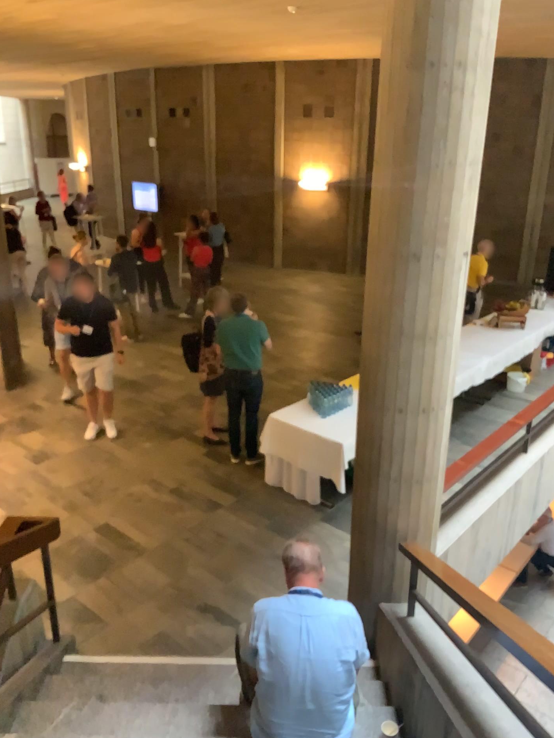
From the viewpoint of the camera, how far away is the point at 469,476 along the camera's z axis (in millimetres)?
4741

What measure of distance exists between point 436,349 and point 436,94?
1251mm

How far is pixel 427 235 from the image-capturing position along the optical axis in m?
3.12

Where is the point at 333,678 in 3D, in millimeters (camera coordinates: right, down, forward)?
(237, 1293, 2652)

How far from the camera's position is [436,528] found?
4535 millimetres

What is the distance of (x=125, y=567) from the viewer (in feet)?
16.3

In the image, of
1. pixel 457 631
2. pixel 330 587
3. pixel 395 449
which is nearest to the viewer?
pixel 457 631

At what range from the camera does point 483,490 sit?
4761 millimetres

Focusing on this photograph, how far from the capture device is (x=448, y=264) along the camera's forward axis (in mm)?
3226

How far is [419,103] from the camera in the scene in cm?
290

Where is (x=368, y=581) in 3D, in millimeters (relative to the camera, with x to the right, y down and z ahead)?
(553, 1279, 3808)

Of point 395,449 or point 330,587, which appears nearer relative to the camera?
point 395,449

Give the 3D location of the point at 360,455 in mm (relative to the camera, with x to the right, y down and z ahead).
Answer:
(481, 499, 3647)

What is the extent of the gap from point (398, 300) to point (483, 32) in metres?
1.30

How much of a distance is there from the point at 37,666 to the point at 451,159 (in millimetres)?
3513

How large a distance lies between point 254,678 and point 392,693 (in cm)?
77

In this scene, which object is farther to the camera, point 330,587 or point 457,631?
point 330,587

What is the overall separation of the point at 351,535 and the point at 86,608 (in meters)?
2.00

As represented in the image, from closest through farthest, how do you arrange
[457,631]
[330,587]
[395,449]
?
[457,631] < [395,449] < [330,587]

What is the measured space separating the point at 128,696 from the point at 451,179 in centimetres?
316

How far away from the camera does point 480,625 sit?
2361 millimetres

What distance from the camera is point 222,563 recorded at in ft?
16.4
